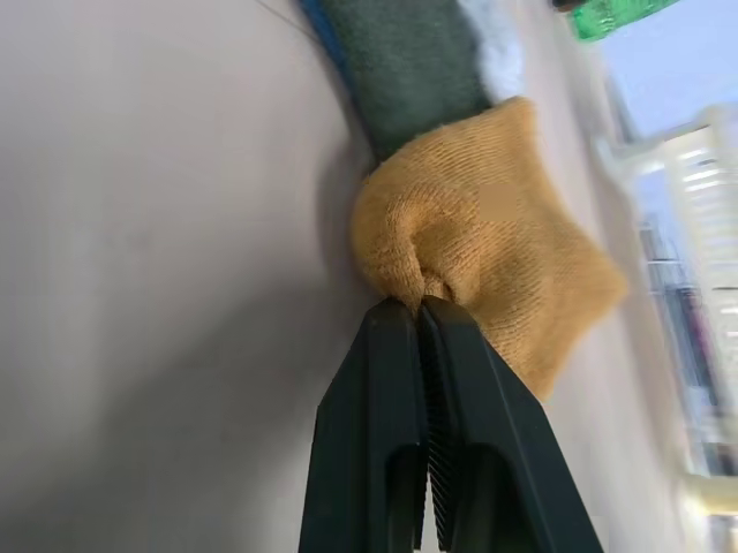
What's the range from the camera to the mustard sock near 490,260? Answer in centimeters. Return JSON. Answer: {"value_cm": 11.4}
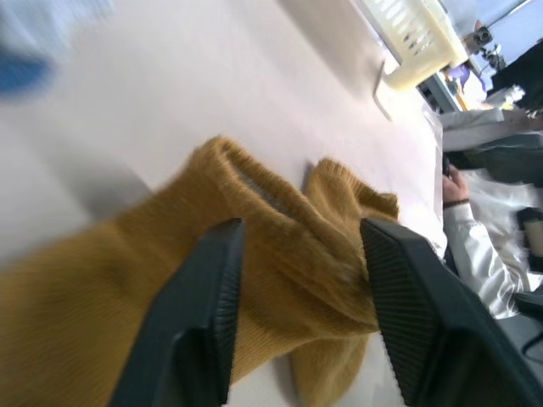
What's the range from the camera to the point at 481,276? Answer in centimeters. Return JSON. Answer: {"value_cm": 83.5}
